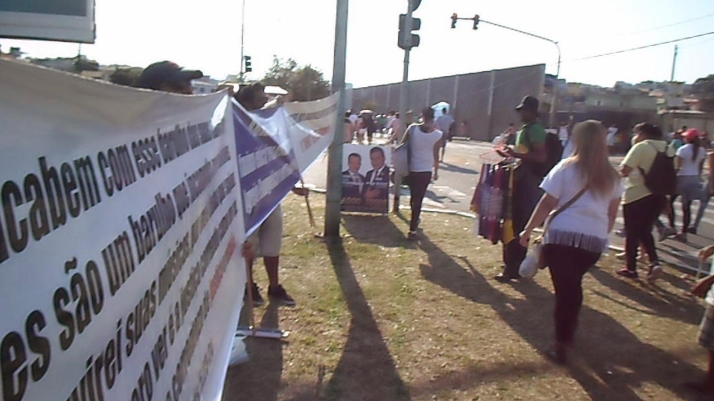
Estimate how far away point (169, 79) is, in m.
3.332
